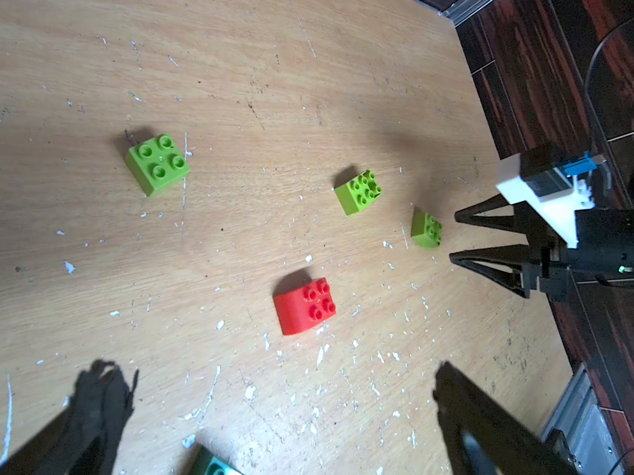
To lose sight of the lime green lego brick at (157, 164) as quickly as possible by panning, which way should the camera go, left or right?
right
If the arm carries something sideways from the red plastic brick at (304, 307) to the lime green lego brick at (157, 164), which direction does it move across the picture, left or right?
left
